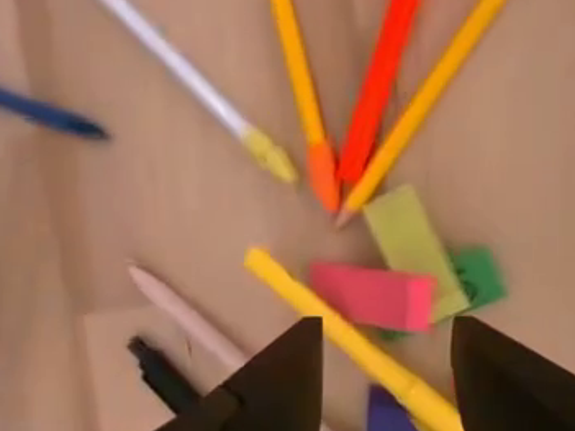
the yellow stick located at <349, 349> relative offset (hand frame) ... 0.9 centimetres left; 4.7 centimetres down; 7.0 centimetres forward
